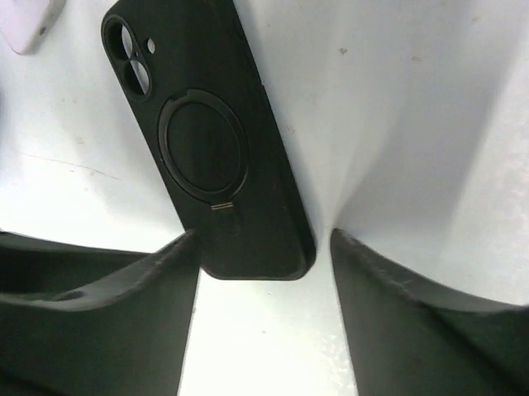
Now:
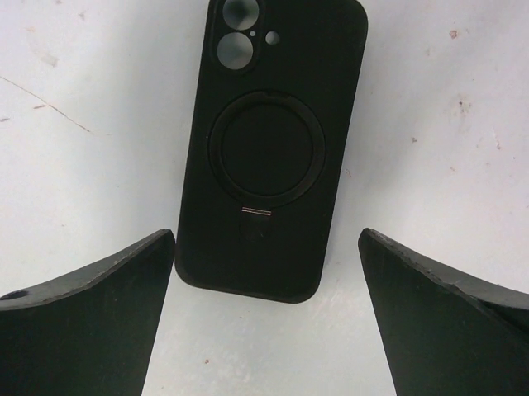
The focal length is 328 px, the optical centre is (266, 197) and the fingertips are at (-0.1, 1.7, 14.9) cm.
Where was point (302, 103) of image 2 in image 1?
[202, 89]
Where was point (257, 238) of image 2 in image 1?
[235, 229]
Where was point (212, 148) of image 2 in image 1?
[169, 166]
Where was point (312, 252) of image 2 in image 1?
[284, 229]
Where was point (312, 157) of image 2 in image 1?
[237, 135]
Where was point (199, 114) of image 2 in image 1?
[148, 144]
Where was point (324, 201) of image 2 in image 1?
[268, 174]
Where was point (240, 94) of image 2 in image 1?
[159, 112]
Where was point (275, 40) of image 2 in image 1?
[153, 47]
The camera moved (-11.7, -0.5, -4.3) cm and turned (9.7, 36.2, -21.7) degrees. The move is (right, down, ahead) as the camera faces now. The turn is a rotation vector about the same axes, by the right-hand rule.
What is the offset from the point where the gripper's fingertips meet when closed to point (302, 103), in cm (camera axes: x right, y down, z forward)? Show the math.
Match in image 1: (202, 89)
Lens distortion: small
With the camera's turn undone = (202, 89) rotated by (-9.7, -36.2, 21.7) degrees = (-9, 54)
Disparity in x = -9 - 302 = -311 px
Pixels from centre = -9 - 266 = -275 px
Depth = (focal length * move right - pixels from centre * move ahead) / disparity = (328 * (-11.7) - (-275) * (-4.3)) / (-311) = (-3837.6 - 1182.5) / (-311) = -5020.1 / (-311) = 16.1 cm
Right of the camera = (x - centre x) * depth / focal length = (302 - 266) * 16.1 / 328 = 1.8 cm
Down from the camera = (y - centre y) * depth / focal length = (103 - 197) * 16.1 / 328 = -4.6 cm
Offset = (right, down, depth) - fingertips = (1.8, -4.6, 16.1) - (-0.1, 1.7, 14.9) = (1.9, -6.3, 1.2) cm
Between the fingers? no
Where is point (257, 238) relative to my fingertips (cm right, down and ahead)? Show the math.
Match in image 1: (235, 229)
Lens distortion: small
With the camera's turn undone = (235, 229) rotated by (-9.7, -36.2, 21.7) degrees = (-55, 239)
Disparity in x = -55 - 257 = -312 px
Pixels from centre = -55 - 266 = -321 px
Depth = (focal length * move right - pixels from centre * move ahead) / disparity = (328 * (-11.7) - (-321) * (-4.3)) / (-312) = (-3837.6 - 1380.3) / (-312) = -5217.9 / (-312) = 16.7 cm
Right of the camera = (x - centre x) * depth / focal length = (257 - 266) * 16.7 / 328 = -0.5 cm
Down from the camera = (y - centre y) * depth / focal length = (238 - 197) * 16.7 / 328 = 2.1 cm
Offset = (right, down, depth) - fingertips = (-0.5, 2.1, 16.7) - (-0.1, 1.7, 14.9) = (-0.4, 0.4, 1.8) cm
Between the fingers? maybe
